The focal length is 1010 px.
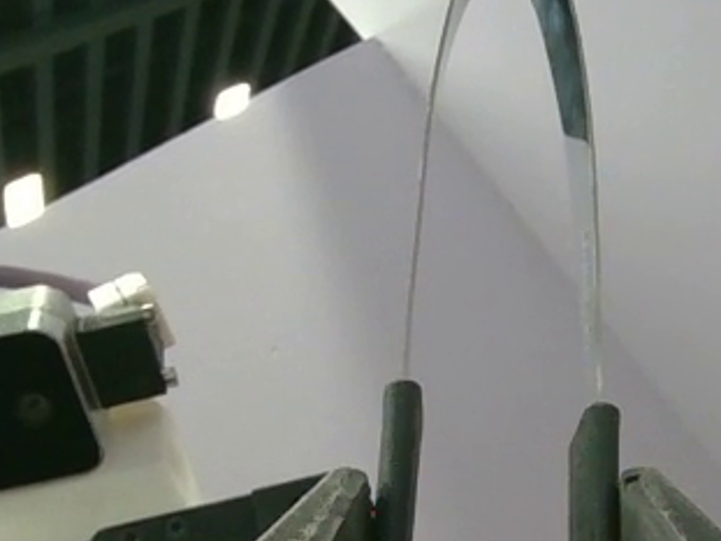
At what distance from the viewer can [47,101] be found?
3.56 m

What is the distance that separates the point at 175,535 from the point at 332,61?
0.88 meters

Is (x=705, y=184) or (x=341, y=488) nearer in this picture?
(x=341, y=488)

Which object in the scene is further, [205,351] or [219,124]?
[219,124]

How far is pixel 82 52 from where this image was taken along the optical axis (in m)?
3.49

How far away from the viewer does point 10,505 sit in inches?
9.92

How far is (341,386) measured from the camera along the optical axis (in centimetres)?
89.1

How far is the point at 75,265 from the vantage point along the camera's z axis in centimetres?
91.7

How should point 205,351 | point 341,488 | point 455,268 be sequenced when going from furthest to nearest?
point 455,268
point 205,351
point 341,488

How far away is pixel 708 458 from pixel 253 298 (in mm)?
462

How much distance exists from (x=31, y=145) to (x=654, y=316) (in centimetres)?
307.6

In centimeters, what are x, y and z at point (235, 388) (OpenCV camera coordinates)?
(-10.4, 10.2, 87.7)

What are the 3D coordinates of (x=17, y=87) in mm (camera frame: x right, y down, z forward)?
(-1054, -558, 3410)

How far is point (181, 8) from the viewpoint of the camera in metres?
3.64

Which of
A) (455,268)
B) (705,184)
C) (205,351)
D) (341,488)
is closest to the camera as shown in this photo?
(341,488)

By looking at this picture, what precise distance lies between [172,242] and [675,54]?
1.520 ft

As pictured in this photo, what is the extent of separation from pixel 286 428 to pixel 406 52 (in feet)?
1.44

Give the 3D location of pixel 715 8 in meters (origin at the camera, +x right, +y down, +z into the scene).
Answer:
(0.260, -0.191, 0.730)

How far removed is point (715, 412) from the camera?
0.92m

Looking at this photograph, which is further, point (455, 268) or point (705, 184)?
point (455, 268)

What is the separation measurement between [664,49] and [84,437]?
656mm

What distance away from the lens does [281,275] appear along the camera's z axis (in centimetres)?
93.6

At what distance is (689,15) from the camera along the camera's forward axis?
755 mm
